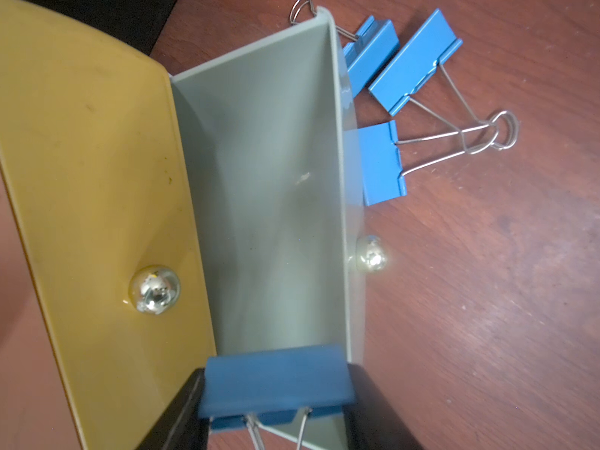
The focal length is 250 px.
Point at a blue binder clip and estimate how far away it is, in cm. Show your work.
Location: (430, 47)
Edges: (400, 49), (430, 77)
Span in the image = √((430 − 400)² + (77 − 49)²) = 41 px
Physical span ≈ 2.6 cm
Depth = focal length × physical span ÷ span in the image = 250 × 2.6 ÷ 41 = 15.9 cm
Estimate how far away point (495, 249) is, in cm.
17.4
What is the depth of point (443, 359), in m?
0.204
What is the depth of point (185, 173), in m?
0.140
